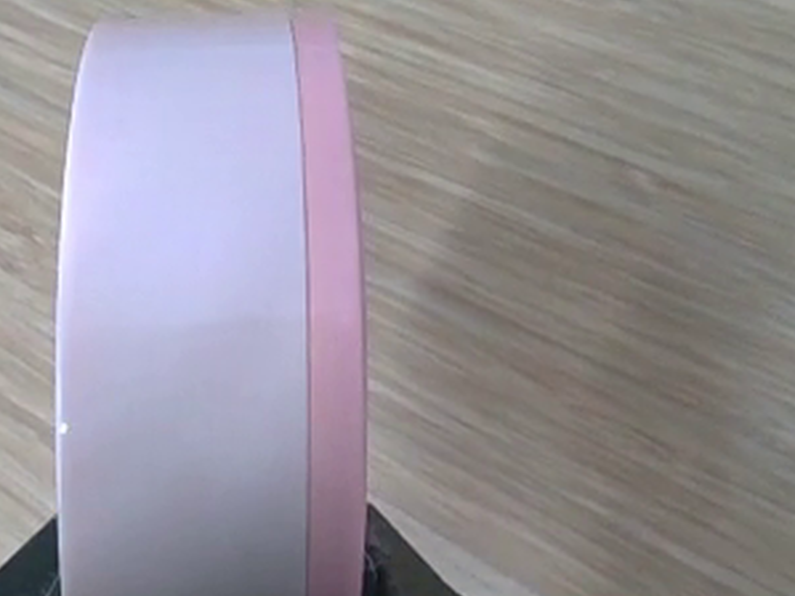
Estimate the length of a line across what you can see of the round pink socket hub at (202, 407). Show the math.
True size ~ 2.7 cm
Edges: (57, 407), (365, 407)
Size in pixels = 365 - 57 = 308 px
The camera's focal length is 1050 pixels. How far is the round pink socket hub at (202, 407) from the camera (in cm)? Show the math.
Distance from the camera = focal length * true size / size in pixels = 1050 * 2.7 / 308 = 9.2 cm
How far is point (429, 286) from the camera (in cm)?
26.7
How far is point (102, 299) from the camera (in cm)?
9.2
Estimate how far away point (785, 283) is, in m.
0.228
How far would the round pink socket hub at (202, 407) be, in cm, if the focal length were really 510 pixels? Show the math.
Distance from the camera = focal length * true size / size in pixels = 510 * 2.7 / 308 = 4.5 cm
